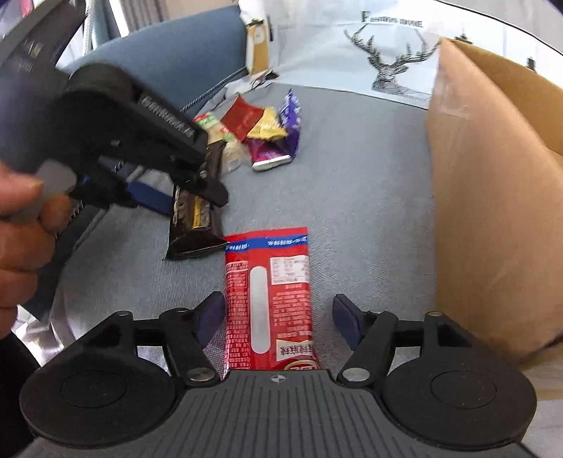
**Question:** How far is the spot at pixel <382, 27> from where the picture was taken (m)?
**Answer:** 0.365 metres.

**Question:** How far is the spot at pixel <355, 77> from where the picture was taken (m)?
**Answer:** 0.412 metres.

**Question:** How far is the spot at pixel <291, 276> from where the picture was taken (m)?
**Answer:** 0.147 metres.

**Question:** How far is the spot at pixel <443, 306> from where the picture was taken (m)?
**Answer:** 0.142 metres.

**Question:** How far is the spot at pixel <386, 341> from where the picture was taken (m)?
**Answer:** 0.072 metres.

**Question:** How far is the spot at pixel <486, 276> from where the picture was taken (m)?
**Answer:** 0.095 metres.

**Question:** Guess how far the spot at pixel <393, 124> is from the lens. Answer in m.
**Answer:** 0.301 metres.

